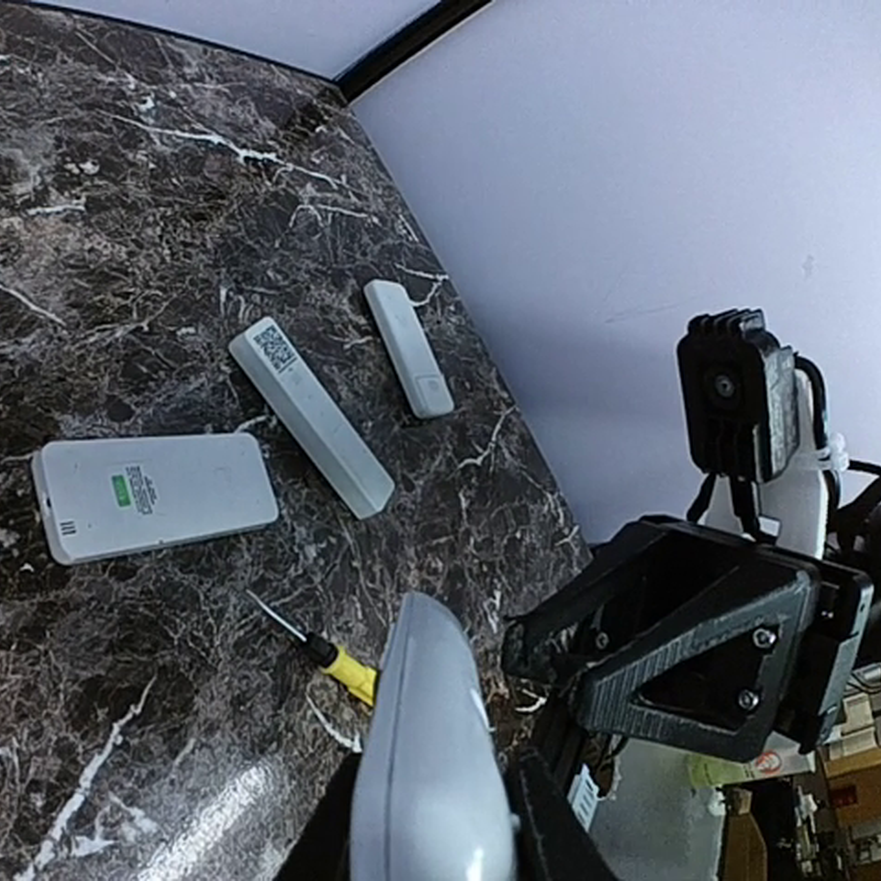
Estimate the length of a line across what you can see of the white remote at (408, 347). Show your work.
Real size: about 13.2 cm
Edges: (380, 282), (437, 415)
Size in the image = sqrt((437 - 380)^2 + (415 - 282)^2) = 145 px
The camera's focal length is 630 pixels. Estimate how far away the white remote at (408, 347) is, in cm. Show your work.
Distance from the camera = focal length * real size / size in the image = 630 * 13.2 / 145 = 57.4 cm
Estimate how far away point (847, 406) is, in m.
0.638
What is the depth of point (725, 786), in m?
0.807
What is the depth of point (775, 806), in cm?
273.5
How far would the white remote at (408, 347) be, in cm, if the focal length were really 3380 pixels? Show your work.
Distance from the camera = focal length * real size / size in the image = 3380 * 13.2 / 145 = 307.7 cm
